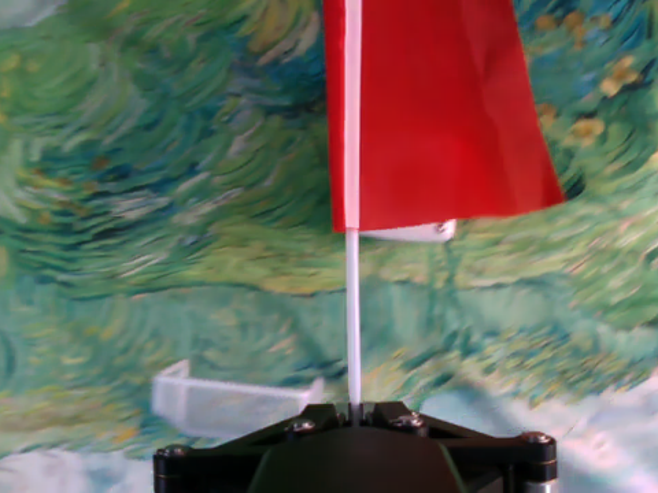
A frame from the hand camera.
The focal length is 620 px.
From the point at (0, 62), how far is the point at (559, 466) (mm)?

~560 millimetres

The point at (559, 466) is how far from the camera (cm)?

The depth is 48.1 centimetres.

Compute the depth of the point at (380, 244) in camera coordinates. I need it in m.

The point at (380, 244) sits about 0.495 metres away.

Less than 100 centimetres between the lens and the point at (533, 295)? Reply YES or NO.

YES

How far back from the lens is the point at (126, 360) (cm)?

I'd say 52.1 centimetres.

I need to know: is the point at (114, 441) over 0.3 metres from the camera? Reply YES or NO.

YES

